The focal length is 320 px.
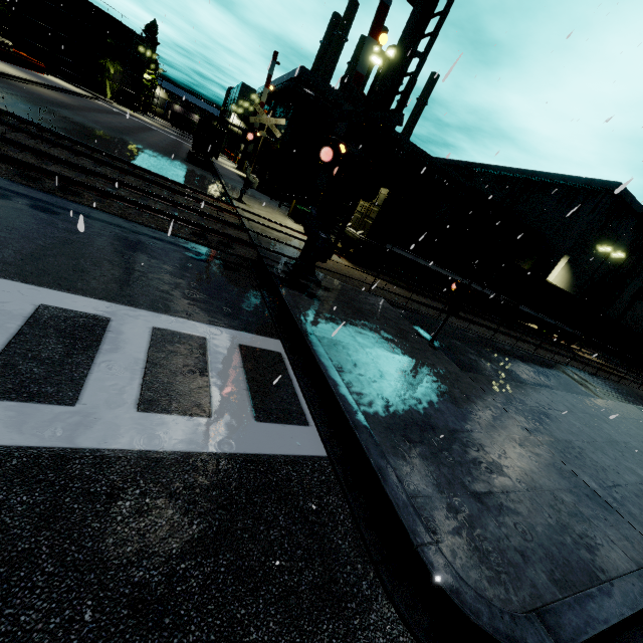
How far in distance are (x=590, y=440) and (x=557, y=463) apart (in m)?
3.45

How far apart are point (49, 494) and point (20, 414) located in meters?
0.94

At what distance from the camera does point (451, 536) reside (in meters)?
3.67

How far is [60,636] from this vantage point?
6.42 ft

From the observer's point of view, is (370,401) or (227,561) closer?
(227,561)

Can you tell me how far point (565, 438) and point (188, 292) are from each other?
9.72m

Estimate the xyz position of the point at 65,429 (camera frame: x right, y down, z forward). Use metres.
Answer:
(-2.44, 1.03, 3.06)

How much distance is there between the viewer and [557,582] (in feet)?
12.3

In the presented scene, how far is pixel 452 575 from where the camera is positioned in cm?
320

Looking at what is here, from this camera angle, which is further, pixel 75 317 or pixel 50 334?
pixel 75 317

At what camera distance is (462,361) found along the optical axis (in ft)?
38.2

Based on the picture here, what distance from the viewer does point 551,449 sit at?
7.12 metres

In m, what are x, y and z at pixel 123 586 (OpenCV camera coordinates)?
(-1.41, 1.88, 2.28)

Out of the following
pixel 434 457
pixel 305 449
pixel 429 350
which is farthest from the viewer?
pixel 429 350

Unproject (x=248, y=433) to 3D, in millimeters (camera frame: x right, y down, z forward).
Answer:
(-913, 1405, 4031)

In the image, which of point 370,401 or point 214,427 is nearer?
point 214,427

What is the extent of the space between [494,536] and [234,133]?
284 feet

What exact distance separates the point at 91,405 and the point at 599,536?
735cm

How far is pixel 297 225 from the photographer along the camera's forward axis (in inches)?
843

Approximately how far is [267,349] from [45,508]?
12.7 feet

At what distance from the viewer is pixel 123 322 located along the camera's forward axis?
4.86 metres

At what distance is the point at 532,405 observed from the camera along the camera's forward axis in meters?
9.41

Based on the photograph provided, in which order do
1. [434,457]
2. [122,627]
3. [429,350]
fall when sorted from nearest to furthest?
[122,627] → [434,457] → [429,350]
